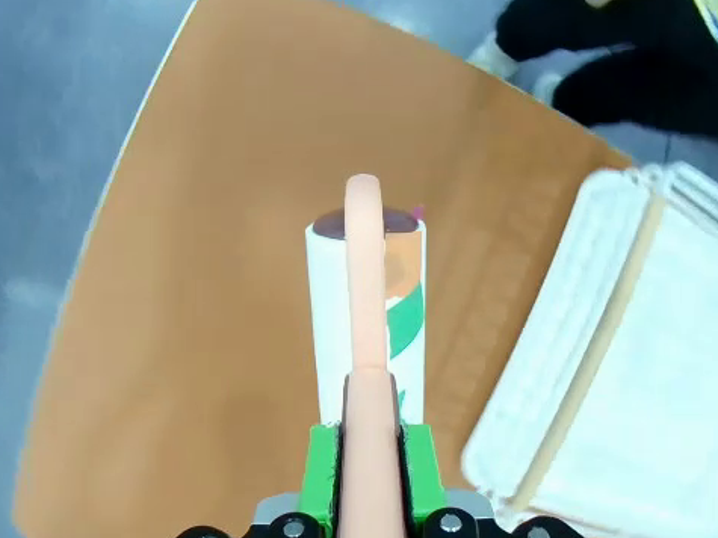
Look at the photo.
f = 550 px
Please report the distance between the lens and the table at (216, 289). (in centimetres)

It's 44.0 cm away.

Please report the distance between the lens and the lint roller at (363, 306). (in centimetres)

It's 15.8 cm away.

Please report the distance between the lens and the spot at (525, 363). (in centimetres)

It's 47.6 cm away.

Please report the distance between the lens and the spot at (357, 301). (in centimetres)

It's 15.9 cm away.

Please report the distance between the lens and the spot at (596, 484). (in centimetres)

It's 50.0 cm away.

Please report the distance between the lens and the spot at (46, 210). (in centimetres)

It's 127.3 cm away.

